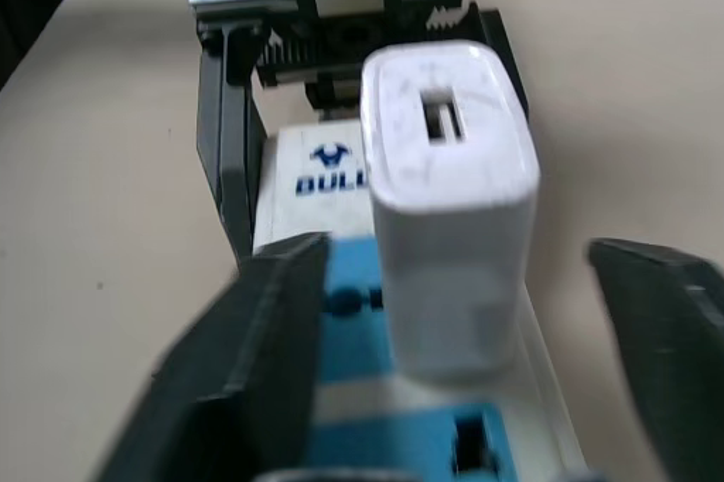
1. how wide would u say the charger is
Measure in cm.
2.4 cm
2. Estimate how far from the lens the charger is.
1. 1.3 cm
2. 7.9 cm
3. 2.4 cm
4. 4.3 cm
2
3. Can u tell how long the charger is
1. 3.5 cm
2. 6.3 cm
2
